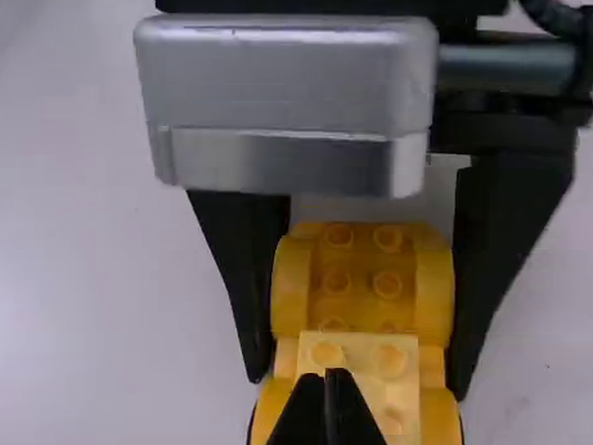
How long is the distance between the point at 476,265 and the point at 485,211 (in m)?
0.016

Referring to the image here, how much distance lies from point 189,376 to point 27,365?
61mm

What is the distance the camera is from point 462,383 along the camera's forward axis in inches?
5.90

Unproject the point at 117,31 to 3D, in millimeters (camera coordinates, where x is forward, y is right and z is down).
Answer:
(275, -96, -103)

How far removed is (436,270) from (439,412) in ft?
0.129

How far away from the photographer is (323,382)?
8.6 cm

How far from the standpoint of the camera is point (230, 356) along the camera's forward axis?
180mm

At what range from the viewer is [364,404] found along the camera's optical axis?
78mm

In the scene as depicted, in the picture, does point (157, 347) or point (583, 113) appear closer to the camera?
point (583, 113)

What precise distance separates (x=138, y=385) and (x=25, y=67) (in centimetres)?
18.6

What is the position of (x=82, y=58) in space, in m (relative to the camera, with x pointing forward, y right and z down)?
(0.267, -0.111, -0.086)

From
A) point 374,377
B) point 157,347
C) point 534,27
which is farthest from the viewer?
point 534,27

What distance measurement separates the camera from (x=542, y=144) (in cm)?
11.6

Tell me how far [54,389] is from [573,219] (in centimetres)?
20.1

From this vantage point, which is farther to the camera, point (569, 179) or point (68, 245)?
point (68, 245)

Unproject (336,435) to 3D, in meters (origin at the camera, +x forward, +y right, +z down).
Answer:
(0.068, 0.005, 0.029)

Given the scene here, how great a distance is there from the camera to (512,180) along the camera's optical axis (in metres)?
0.121

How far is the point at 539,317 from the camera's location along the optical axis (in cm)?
17.2

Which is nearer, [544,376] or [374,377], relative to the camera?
[374,377]

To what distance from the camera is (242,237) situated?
142 millimetres

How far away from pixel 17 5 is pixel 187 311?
224mm

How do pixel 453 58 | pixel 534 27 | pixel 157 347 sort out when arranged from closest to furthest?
pixel 453 58
pixel 157 347
pixel 534 27

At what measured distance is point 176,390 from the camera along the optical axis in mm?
177
